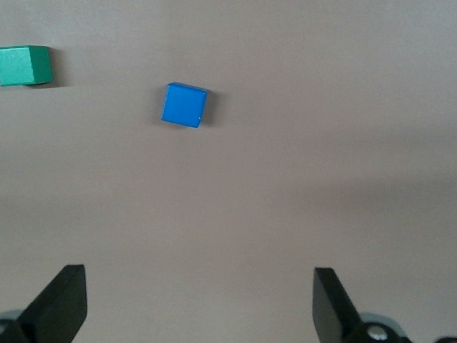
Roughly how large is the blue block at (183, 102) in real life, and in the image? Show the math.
Actual size ≈ 5.2 cm
Endpoints: (179, 124), (188, 85)
Apparent size = √((188 - 179)² + (124 - 85)²) = 40 px
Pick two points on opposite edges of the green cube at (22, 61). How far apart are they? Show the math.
Actual size ≈ 4.9 cm
Endpoints: (21, 46), (24, 84)
Apparent size = √((24 - 21)² + (84 - 46)²) = 38 px
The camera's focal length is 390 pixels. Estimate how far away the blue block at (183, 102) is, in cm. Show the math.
Depth = focal length × actual size / apparent size = 390 × 5.2 / 40 = 50.7 cm
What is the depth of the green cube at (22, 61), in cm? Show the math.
Depth = focal length × actual size / apparent size = 390 × 4.9 / 38 = 50.3 cm
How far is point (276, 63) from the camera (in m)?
0.539
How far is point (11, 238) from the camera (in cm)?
60.3
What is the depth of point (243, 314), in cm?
61.7
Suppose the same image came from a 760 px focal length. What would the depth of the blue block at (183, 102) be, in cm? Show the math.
Depth = focal length × actual size / apparent size = 760 × 5.2 / 40 = 98.8 cm
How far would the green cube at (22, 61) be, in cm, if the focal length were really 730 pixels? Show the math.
Depth = focal length × actual size / apparent size = 730 × 4.9 / 38 = 94.1 cm
